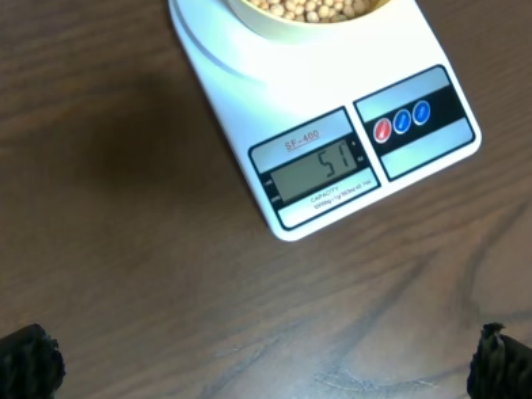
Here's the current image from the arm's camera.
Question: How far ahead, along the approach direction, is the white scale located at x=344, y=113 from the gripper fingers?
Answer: 200 millimeters along the approach axis.

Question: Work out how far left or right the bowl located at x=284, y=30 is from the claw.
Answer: About 7 millimeters right, I think.

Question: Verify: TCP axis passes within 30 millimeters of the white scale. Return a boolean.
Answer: false

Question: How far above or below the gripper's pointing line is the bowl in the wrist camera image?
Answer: Move 52 millimeters up.

